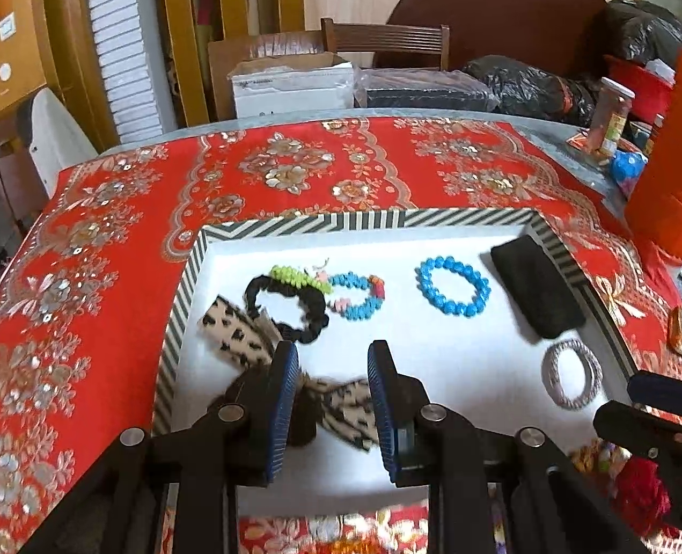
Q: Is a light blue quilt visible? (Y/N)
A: N
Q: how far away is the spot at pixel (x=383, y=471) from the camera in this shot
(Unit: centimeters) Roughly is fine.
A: around 17 cm
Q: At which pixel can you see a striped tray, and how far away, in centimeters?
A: (x=372, y=220), 29 cm
